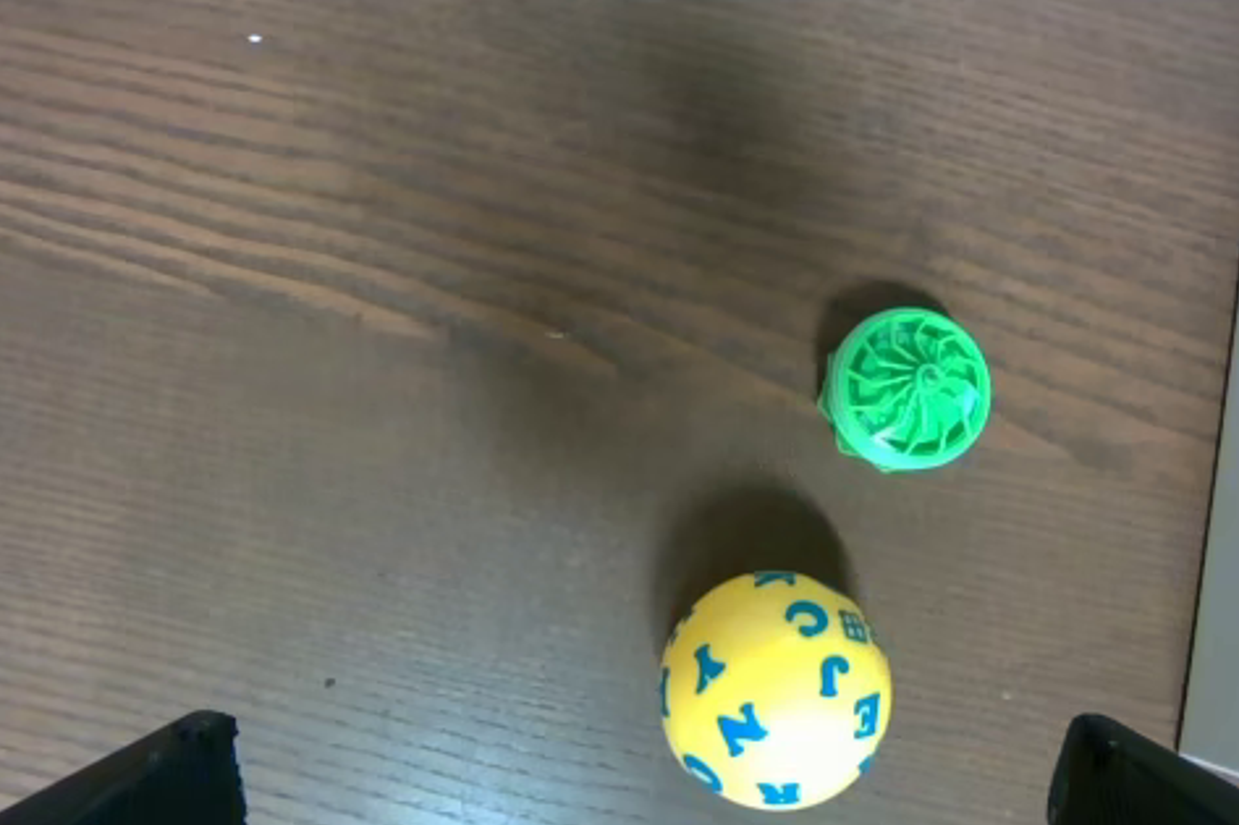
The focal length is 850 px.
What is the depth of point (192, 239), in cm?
28.6
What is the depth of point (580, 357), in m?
0.289
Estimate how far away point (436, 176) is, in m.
0.294
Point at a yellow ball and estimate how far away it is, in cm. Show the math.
Position in the image: (776, 669)
Edge pixels: (775, 572), (775, 810)
Apparent span = 810 − 572 = 238 px
Actual span ≈ 6.3 cm
Depth = focal length × actual span ÷ apparent span = 850 × 6.3 ÷ 238 = 22.5 cm
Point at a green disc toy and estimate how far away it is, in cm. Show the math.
Position in the image: (905, 394)
Edge pixels: (823, 388), (988, 388)
Apparent span = 988 − 823 = 165 px
Actual span ≈ 5.2 cm
Depth = focal length × actual span ÷ apparent span = 850 × 5.2 ÷ 165 = 26.8 cm
